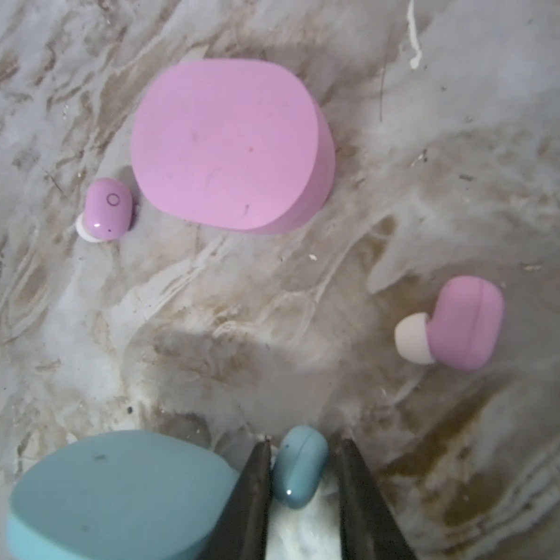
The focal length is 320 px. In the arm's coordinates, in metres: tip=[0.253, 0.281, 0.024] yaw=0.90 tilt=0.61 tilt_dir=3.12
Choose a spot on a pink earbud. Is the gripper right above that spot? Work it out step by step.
Pink earbud: pixel (454, 338)
Spot straight below the gripper: (300, 457)
Offset right in the image ≈ 0.041 m
Offset up in the image ≈ 0.037 m
Image right, in the arm's axes = (cos(yaw), sin(yaw)) = (cos(0.90), sin(0.90)) = (0.622, 0.783)
Image up, in the arm's axes = (-sin(yaw), cos(yaw)) = (-0.783, 0.622)
Move = offset right × image right + offset up × image up = 0.041 × (0.622, 0.783) + 0.037 × (-0.783, 0.622) = (-0.003, 0.055) m
Target = tip + move = (0.253, 0.281) + (-0.003, 0.055) = (0.250, 0.336) m
Distance to move = √((-0.003)² + 0.055²) = 0.055 m
Lined up (within 0.02 m)? 0.055 ≥ 0.02, so no
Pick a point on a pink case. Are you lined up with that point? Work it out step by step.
Pink case: pixel (232, 143)
Spot straight below the gripper: (300, 457)
Offset right in the image ≈ -0.009 m
Offset up in the image ≈ 0.082 m
Image right, in the arm's axes = (cos(yaw), sin(yaw)) = (cos(0.90), sin(0.90)) = (0.622, 0.783)
Image up, in the arm's axes = (-sin(yaw), cos(yaw)) = (-0.783, 0.622)
Move = offset right × image right + offset up × image up = -0.009 × (0.622, 0.783) + 0.082 × (-0.783, 0.622) = (-0.070, 0.044) m
Target = tip + move = (0.253, 0.281) + (-0.070, 0.044) = (0.183, 0.325) m
Distance to move = √((-0.070)² + 0.044²) = 0.083 m
Lined up (within 0.02 m)? 0.083 ≥ 0.02, so no
